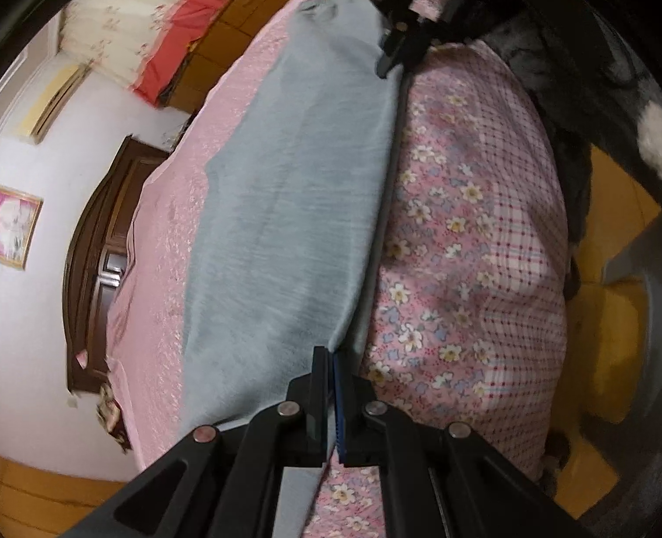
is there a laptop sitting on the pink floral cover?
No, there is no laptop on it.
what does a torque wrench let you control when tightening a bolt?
The tightening torque applied
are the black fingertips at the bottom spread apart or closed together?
They are closed together.
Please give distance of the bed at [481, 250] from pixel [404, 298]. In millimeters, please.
About 48 millimeters.
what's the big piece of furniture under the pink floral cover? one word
Bed
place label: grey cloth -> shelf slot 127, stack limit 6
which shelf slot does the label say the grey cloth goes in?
The label says shelf slot 127.
